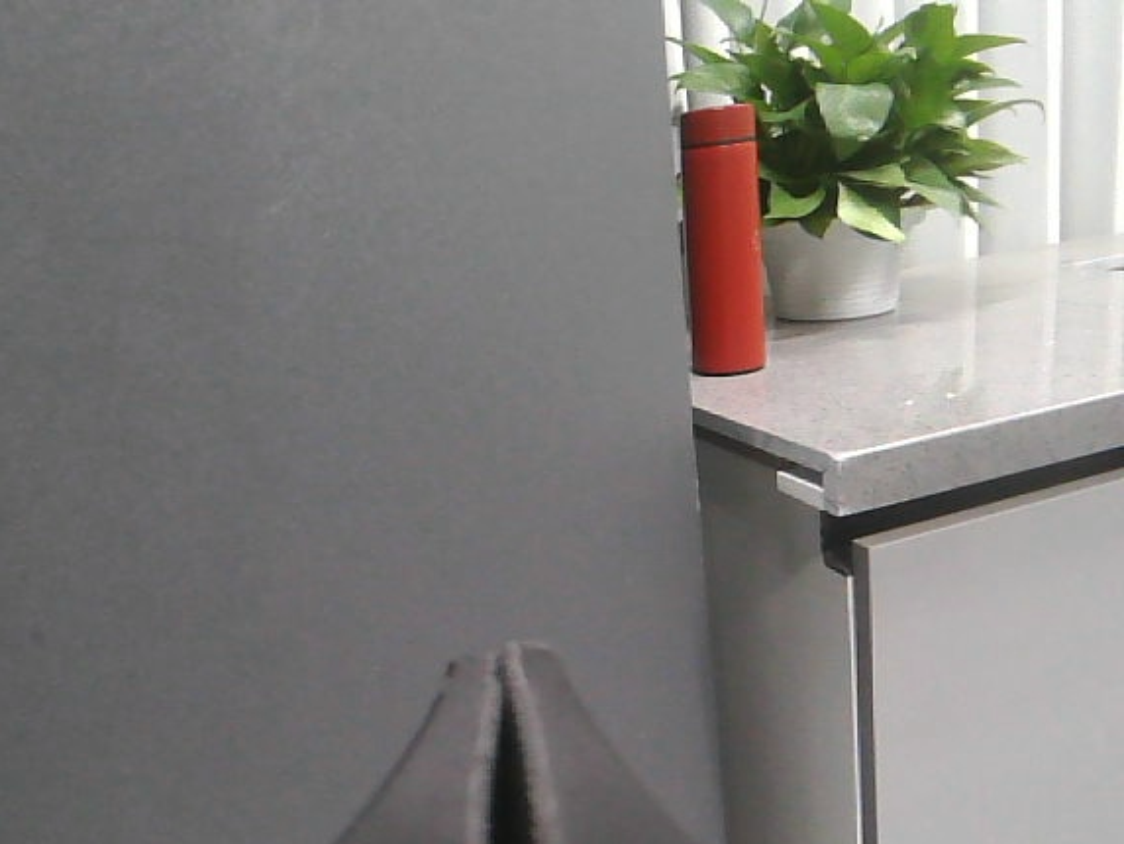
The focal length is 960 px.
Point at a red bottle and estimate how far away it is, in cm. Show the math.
Location: (722, 236)
Edges: (715, 108), (731, 372)
Span in the image = sqrt((731 - 715)**2 + (372 - 108)**2) = 264 px
True span ~ 25.2 cm
Depth = focal length * true span / span in the image = 960 * 25.2 / 264 = 91.6 cm
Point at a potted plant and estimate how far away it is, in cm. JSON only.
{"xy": [840, 118], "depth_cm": 107.3}
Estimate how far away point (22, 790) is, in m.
0.478
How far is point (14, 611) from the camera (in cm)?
46.2
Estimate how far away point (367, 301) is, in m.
0.512
